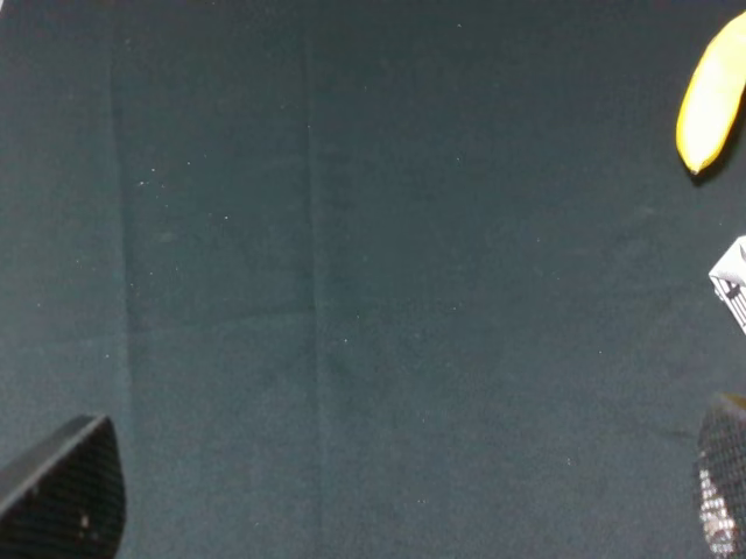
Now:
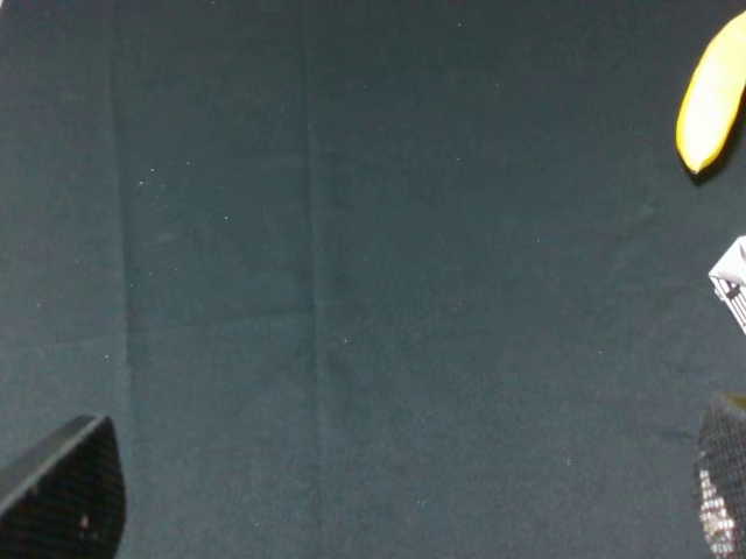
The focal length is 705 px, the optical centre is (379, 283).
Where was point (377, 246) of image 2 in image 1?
[377, 246]
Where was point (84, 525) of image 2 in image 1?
on the gripper
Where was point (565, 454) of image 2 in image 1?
[566, 454]
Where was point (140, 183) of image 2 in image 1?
[141, 183]
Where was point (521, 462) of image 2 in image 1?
[521, 462]
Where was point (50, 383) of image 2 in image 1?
[51, 383]
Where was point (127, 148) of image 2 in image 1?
[128, 148]
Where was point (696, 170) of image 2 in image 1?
[696, 171]
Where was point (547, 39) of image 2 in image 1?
[547, 39]
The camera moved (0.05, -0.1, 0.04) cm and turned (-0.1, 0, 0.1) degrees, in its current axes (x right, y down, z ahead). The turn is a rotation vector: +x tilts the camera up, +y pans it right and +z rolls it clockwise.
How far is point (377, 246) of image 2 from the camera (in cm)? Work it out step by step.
In image 1: (377, 246)
Lens distortion: small
Without the rotation = (377, 246) rotated by (0.1, 0, -0.1) degrees = (377, 245)
Disparity in y = 245 - 246 = -1 px, too small to triangulate
Depth by eye ≈ 41.0 cm
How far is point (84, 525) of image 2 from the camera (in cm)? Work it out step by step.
In image 1: it moves with the camera, so can't triangulate
Depth by eye ≈ 10.9 cm
